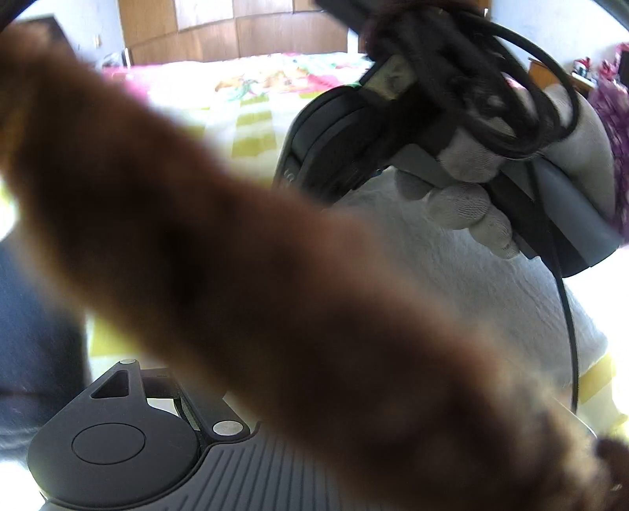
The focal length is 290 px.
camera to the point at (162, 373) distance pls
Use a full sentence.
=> In camera coordinates, the point at (162, 373) has a depth of 7.7 centimeters.
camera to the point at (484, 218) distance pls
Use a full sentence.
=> In camera coordinates, the point at (484, 218) has a depth of 12.6 centimeters.
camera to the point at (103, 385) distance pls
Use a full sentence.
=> In camera coordinates, the point at (103, 385) has a depth of 6.5 centimeters.
